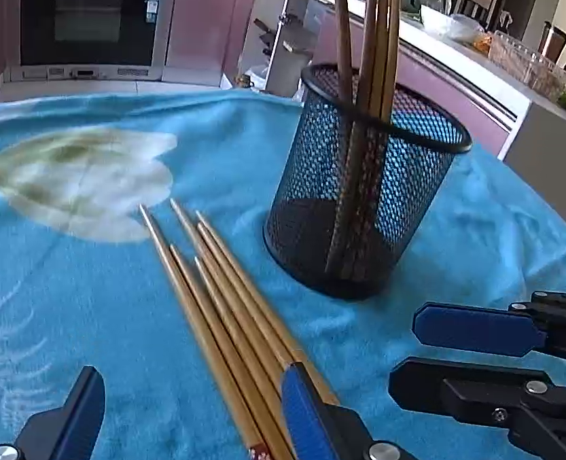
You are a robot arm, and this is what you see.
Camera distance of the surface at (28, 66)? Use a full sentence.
The surface at (28, 66) has a depth from the camera of 191.3 centimetres.

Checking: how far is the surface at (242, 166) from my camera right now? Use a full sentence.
The surface at (242, 166) has a depth from the camera of 29.4 centimetres.

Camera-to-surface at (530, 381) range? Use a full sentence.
In this image, the depth of the surface at (530, 381) is roughly 10.8 centimetres.

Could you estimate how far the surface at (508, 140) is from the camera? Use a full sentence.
From where the picture was taken, the surface at (508, 140) is about 65.8 centimetres away.

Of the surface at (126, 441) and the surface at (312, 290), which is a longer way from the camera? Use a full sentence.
From the camera's viewpoint, the farther of the surface at (126, 441) and the surface at (312, 290) is the surface at (312, 290).

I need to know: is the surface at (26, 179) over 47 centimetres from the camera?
No.

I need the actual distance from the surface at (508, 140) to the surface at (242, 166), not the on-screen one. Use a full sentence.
The real-world distance between the surface at (508, 140) and the surface at (242, 166) is approximately 58.0 centimetres.

